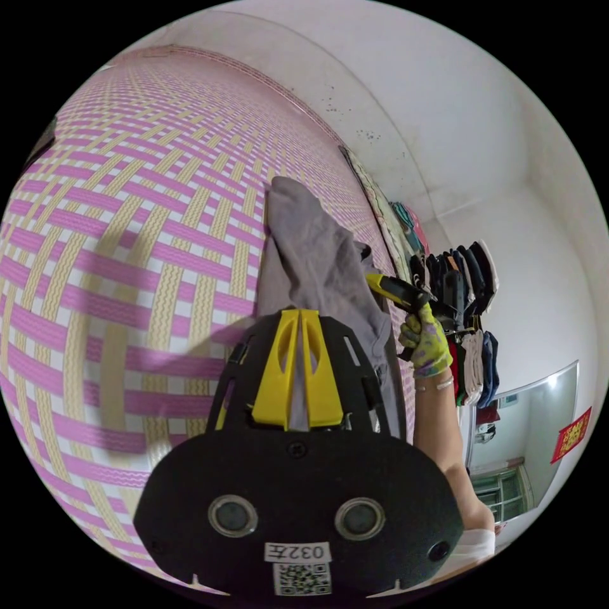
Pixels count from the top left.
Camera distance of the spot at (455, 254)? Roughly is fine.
83 cm.

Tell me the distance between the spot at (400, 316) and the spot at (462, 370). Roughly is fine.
50 cm.

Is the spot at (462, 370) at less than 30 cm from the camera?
No.

